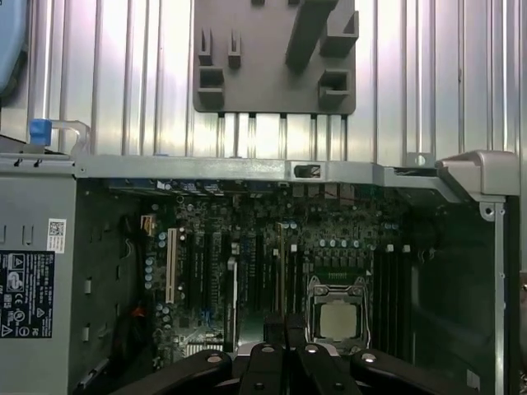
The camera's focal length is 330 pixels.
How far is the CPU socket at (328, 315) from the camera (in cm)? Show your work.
Physical size ≈ 7.3 cm
Edges: (307, 315), (367, 315)
Size in the image = 367 − 307 = 60 px
Distance = focal length × physical size / size in the image = 330 × 7.3 / 60 = 40.1 cm
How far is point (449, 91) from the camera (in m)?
0.431
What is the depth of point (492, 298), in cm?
25.5
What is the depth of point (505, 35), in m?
0.438
